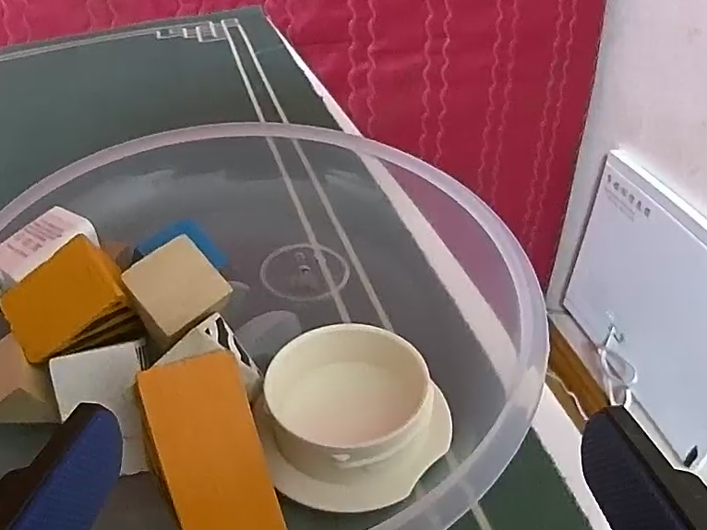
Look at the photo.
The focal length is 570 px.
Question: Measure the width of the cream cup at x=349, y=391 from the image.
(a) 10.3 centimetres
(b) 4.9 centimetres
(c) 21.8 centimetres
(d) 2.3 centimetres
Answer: (b)

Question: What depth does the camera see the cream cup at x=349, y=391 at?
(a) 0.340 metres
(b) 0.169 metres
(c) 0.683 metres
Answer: (b)

